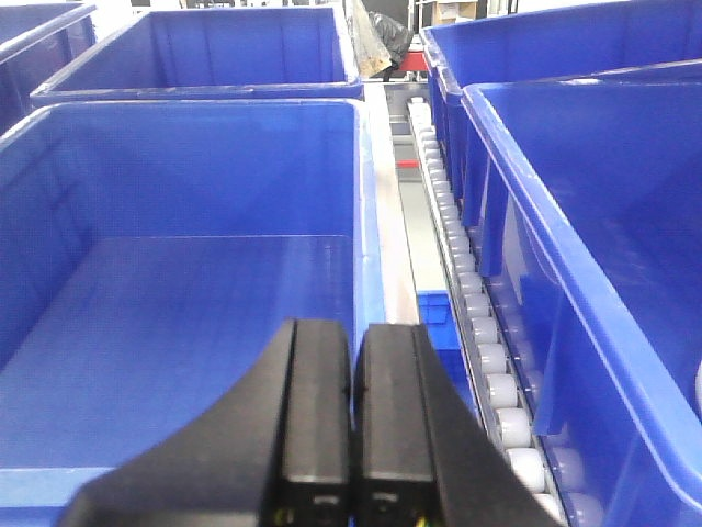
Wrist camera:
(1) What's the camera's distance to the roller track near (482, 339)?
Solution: Roughly 51.4 cm.
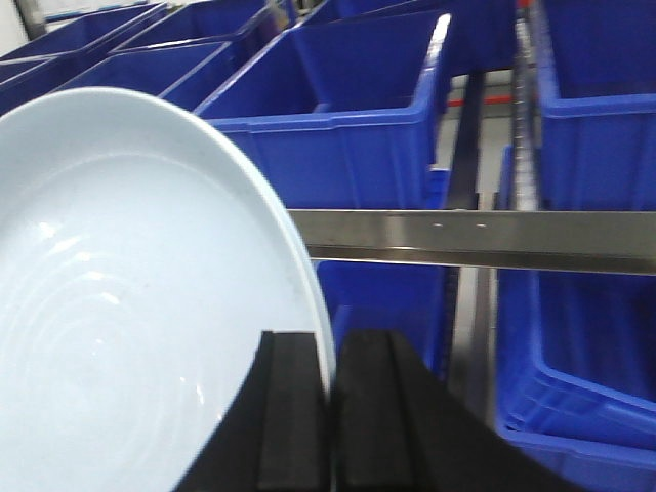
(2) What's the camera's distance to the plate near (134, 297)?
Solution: Roughly 16.4 cm.
